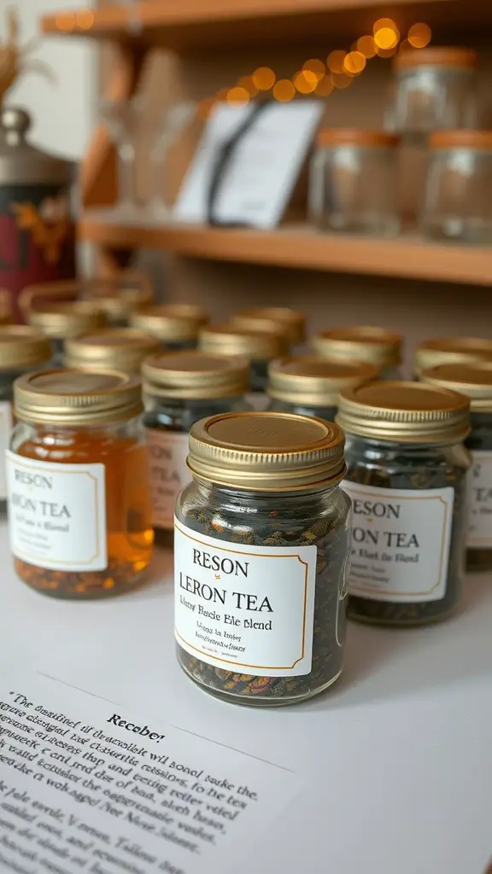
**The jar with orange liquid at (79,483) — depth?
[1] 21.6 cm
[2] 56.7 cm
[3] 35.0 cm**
2

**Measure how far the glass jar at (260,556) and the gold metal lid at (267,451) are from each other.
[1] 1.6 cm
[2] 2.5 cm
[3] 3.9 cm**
3

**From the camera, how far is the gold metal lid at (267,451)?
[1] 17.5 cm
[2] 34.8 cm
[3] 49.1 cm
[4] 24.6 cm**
3

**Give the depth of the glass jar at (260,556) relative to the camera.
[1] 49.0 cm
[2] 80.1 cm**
1

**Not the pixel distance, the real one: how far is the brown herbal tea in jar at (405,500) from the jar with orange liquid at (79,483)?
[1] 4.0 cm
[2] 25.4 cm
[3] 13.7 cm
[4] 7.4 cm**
3

